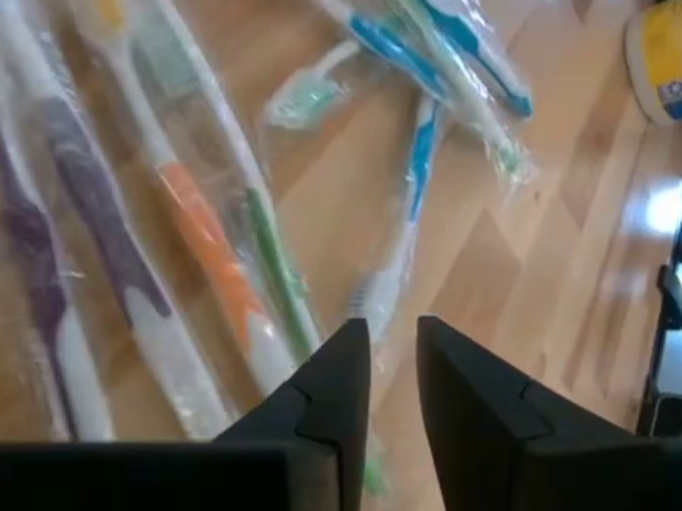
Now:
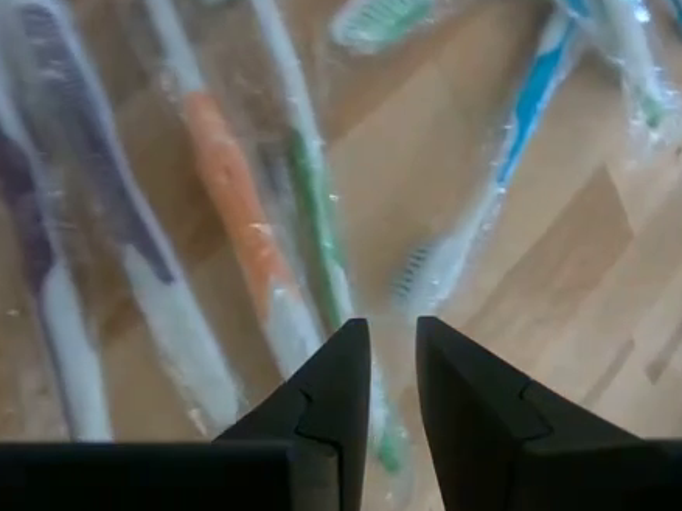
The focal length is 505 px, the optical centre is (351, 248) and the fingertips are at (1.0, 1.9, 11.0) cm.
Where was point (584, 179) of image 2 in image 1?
[473, 219]
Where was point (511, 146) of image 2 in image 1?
[415, 192]
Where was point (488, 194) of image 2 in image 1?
[406, 230]
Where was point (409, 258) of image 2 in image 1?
[352, 294]
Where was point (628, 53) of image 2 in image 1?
[481, 120]
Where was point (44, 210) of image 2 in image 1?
[58, 262]
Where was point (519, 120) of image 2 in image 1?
[416, 173]
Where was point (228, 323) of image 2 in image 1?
[218, 356]
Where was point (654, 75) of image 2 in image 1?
[504, 133]
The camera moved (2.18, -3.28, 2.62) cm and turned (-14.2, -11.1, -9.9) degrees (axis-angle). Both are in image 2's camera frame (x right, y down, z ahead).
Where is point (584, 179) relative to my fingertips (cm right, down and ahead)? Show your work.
In image 1: (473, 219)
Lens distortion: small
Corrected for the turn = (473, 219) rotated by (14.2, 11.1, 9.9) degrees = (606, 116)
Shift in y = 116 − 179 = -63 px
Pixels from centre = 116 − 248 = -132 px
Depth = (focal length × move down − pixels from centre × move ahead) ÷ shift = (505 × (-3.28) − (-132) × 2.62) ÷ (-63) = (-1656.4 − (-345.84)) ÷ (-63) = -1310.56 ÷ (-63) = 20.8 cm
Right of the camera = (x − centre x) × depth ÷ focal length = (584 − 351) × 20.8 ÷ 505 = 9.6 cm
Down from the camera = (y − centre y) × depth ÷ focal length = (179 − 248) × 20.8 ÷ 505 = -2.8 cm
Offset = (right, down, depth) − fingertips = (9.6, -2.8, 20.8) − (1.0, 1.9, 11.0) = (8.6, -4.7, 9.8) cm
Between the fingers? no
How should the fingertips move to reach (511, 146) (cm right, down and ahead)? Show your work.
In image 1: (415, 192)
Lens distortion: small
Corrected for the turn = (415, 192) rotated by (14.2, 11.1, 9.9) degrees = (547, 76)
Shift in y = 76 − 146 = -70 px
Pixels from centre = 76 − 248 = -172 px
Depth = (focal length × move down − pixels from centre × move ahead) ÷ shift = (505 × (-3.28) − (-172) × 2.62) ÷ (-70) = (-1656.4 − (-450.64)) ÷ (-70) = -1205.76 ÷ (-70) = 17.2 cm
Right of the camera = (x − centre x) × depth ÷ focal length = (511 − 351) × 17.2 ÷ 505 = 5.4 cm
Down from the camera = (y − centre y) × depth ÷ focal length = (146 − 248) × 17.2 ÷ 505 = -3.5 cm
Offset = (right, down, depth) − fingertips = (5.4, -3.5, 17.2) − (1.0, 1.9, 11.0) = (4.4, -5.4, 6.2) cm
Between the fingers? no
